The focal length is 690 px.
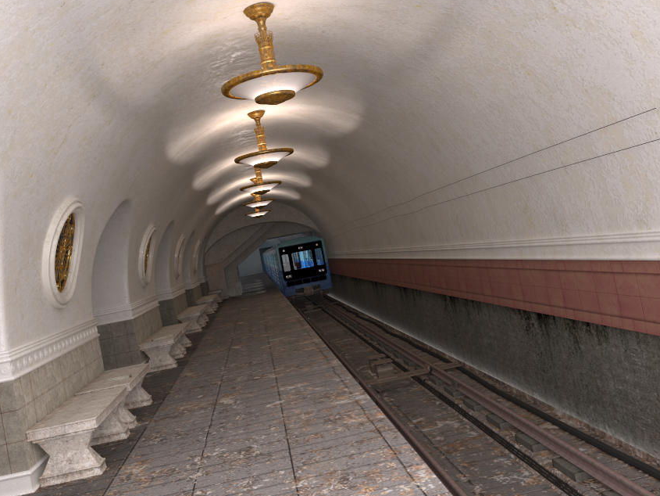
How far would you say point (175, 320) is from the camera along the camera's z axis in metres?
17.9

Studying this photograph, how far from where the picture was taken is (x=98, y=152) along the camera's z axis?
25.3ft

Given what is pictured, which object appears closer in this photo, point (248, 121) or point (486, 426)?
point (486, 426)

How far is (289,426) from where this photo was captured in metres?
6.56

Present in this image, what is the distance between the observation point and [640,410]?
6925mm

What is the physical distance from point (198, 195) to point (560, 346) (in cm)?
1138

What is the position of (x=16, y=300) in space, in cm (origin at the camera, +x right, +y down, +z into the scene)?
(-286, 47, 627)

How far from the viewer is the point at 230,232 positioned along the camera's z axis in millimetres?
30925

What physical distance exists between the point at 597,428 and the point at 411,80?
15.1ft

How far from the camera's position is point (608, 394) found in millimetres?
7528

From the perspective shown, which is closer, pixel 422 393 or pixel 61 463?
pixel 61 463

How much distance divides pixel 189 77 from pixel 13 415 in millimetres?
4210

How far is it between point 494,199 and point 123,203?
18.5 feet

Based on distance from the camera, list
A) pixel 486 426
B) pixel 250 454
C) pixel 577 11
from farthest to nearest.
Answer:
pixel 486 426
pixel 250 454
pixel 577 11

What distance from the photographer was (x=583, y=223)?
23.3 feet

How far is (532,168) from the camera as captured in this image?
7.76 metres

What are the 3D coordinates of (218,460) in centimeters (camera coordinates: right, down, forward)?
(-94, 179, 587)

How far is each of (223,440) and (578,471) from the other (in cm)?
338

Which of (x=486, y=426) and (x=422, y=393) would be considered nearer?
(x=486, y=426)

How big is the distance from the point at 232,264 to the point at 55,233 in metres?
25.9

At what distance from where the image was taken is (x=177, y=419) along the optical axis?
25.5ft

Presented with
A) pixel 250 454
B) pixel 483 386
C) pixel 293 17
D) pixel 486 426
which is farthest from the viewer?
pixel 483 386

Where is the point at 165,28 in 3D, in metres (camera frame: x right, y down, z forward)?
(-1.51, -2.01, 6.29)
